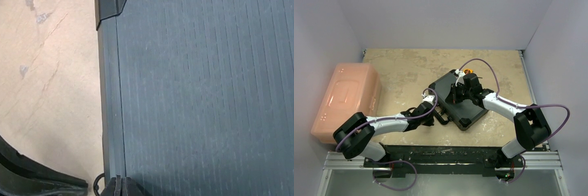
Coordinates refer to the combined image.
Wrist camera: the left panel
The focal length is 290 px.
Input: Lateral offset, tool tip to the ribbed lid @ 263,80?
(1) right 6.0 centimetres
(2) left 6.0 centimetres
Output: 1
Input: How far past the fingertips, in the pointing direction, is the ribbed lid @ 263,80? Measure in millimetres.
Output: 12 millimetres
